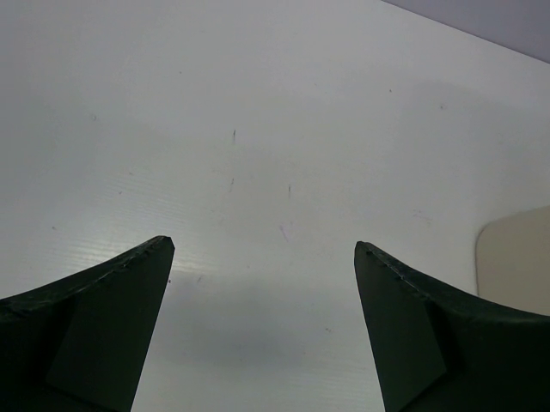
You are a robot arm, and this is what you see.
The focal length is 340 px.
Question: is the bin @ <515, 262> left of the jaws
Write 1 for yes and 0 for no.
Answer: 0

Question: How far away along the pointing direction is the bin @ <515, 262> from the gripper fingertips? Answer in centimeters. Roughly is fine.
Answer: 11 centimeters

